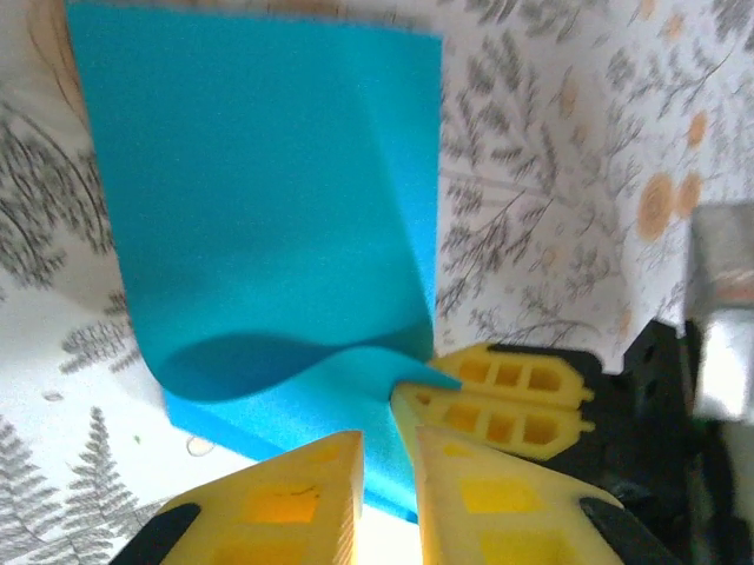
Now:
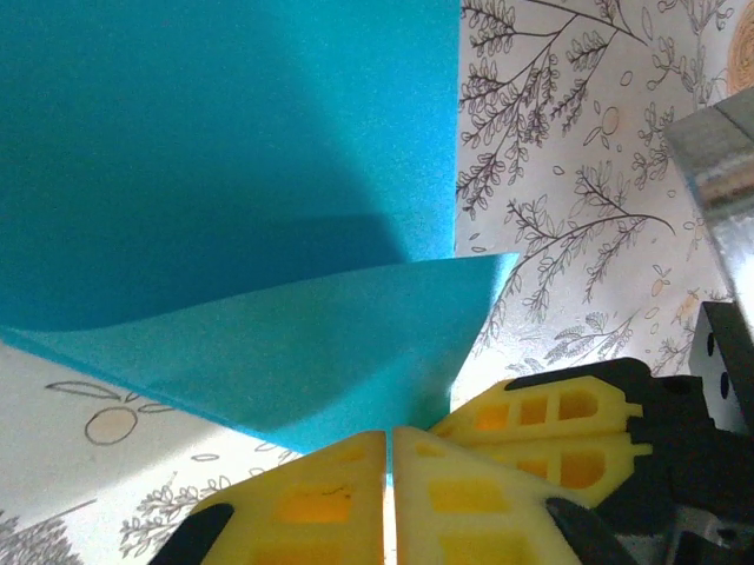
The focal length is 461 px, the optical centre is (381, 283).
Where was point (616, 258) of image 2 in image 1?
hidden
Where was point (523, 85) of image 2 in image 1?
[486, 234]
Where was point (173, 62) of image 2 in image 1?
[281, 228]
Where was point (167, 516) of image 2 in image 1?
hidden
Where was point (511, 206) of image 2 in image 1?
[474, 313]
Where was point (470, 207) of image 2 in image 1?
[445, 313]
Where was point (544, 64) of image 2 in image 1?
[501, 221]
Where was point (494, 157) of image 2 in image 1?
[463, 280]
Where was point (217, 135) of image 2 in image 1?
[297, 268]
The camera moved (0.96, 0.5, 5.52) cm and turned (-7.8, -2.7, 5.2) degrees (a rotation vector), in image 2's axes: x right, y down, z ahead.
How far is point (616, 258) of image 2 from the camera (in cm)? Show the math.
In image 1: hidden, so can't triangulate
Depth by eye ≈ 17.4 cm
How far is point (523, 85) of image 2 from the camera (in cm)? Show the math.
In image 1: (486, 234)
Lens distortion: small
Corrected for the turn = (486, 234) rotated by (7.8, 2.7, -5.2) degrees = (504, 157)
Disparity in y = 157 - 85 = 72 px
Pixels from centre = 157 - 283 = -126 px
Depth = (focal length × move down - pixels from centre × move ahead) / disparity = (461 × 0.5 - (-126) × 5.52) / 72 = (230.5 - (-695.52)) / 72 = 926.02 / 72 = 12.9 cm
